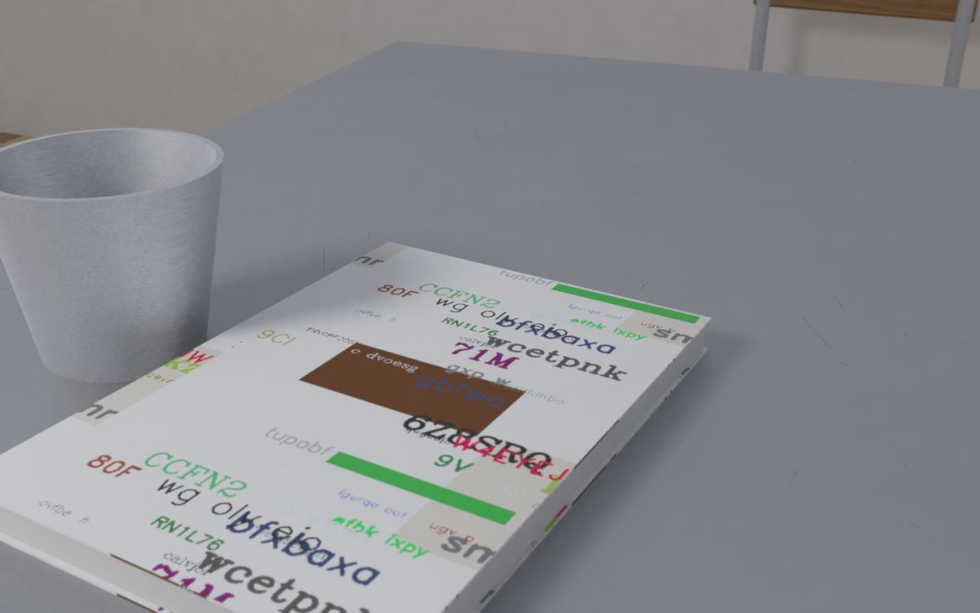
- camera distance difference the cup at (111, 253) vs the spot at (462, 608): 9.1 centimeters.
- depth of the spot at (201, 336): 44.2 centimeters.
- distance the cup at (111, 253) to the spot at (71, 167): 8.2 centimeters.
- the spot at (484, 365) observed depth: 40.7 centimeters.
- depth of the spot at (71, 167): 45.2 centimeters.
